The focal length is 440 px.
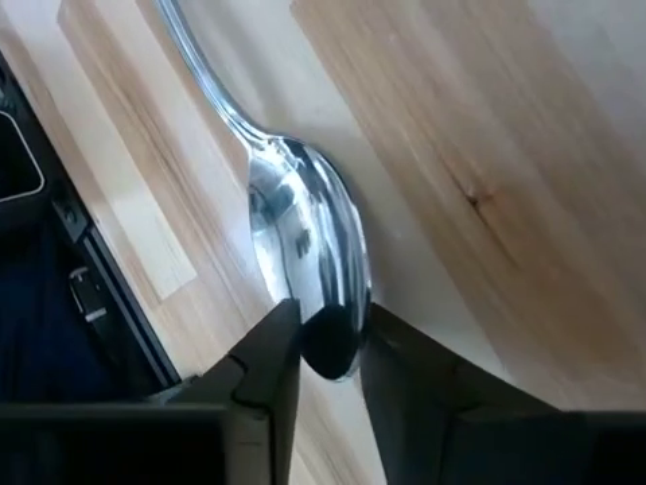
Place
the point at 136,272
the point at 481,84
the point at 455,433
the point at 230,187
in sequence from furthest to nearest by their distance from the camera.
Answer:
the point at 136,272, the point at 230,187, the point at 481,84, the point at 455,433

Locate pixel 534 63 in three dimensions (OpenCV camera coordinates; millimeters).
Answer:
(35, -30, 76)

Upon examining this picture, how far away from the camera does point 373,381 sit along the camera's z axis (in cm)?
9.1

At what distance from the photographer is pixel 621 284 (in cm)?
8.0

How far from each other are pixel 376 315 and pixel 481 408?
0.038 metres

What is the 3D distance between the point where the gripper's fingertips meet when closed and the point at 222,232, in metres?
0.052

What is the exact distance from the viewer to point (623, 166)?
0.074 meters

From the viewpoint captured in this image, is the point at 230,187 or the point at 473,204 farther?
the point at 230,187

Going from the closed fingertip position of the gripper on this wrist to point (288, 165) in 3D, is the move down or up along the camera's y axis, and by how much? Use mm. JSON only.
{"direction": "up", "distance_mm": 37}

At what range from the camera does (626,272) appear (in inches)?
3.10

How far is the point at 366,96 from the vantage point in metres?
0.096

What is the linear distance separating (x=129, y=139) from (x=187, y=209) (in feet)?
0.118

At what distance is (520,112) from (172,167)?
0.352 ft

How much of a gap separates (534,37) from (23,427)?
0.285 feet

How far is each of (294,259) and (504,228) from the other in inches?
1.82

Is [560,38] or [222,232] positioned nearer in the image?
[560,38]

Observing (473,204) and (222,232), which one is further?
(222,232)

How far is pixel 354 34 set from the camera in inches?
3.65

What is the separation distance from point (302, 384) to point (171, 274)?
68 millimetres

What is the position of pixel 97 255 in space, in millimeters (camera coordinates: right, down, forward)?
(-110, 6, 205)

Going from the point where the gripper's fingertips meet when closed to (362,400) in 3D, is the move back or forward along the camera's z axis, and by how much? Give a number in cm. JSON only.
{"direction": "forward", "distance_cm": 1.9}

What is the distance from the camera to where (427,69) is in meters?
0.087

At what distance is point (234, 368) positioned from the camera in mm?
68

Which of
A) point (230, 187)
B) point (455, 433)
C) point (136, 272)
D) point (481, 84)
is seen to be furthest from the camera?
point (136, 272)

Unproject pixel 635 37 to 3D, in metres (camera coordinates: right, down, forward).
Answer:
(0.046, -0.030, 0.068)

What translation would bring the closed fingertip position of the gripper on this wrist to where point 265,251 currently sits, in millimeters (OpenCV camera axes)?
(-18, -17, 7)

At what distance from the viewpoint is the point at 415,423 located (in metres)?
0.071
